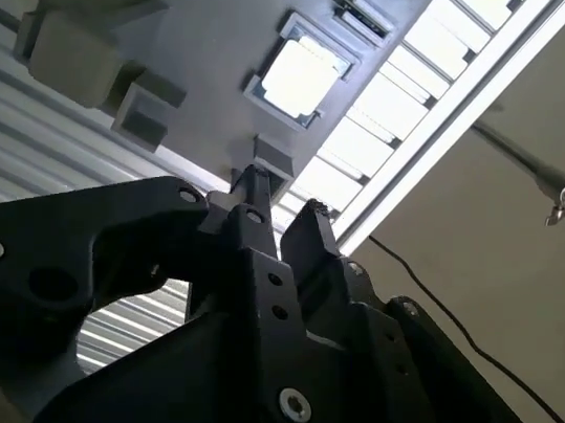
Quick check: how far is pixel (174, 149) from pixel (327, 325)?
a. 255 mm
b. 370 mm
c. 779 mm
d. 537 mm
a
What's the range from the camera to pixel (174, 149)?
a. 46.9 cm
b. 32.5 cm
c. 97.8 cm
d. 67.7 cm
b
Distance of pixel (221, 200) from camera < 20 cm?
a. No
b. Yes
b
